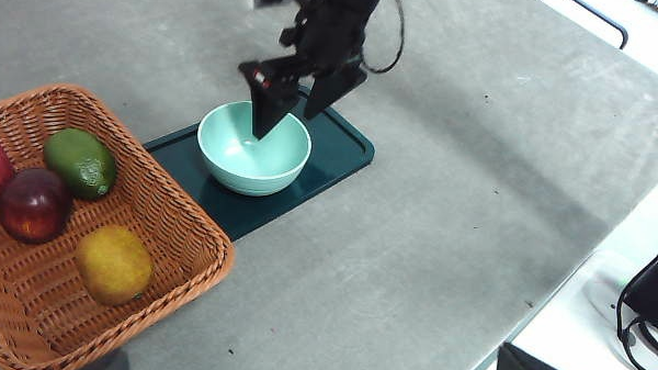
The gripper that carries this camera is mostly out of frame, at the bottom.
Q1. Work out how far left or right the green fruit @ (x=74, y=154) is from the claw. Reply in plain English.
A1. Approximately 22.9 cm to the left.

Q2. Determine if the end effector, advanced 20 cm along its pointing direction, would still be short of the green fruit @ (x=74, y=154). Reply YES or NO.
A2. YES

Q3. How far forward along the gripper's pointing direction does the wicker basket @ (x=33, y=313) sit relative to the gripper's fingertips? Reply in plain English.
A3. Still 27.5 cm.

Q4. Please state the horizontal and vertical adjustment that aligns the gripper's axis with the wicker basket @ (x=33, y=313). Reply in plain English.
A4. Shift 24.3 cm to the left and 13.9 cm down.

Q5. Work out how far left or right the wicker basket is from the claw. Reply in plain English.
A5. Close to 24.3 cm to the left.

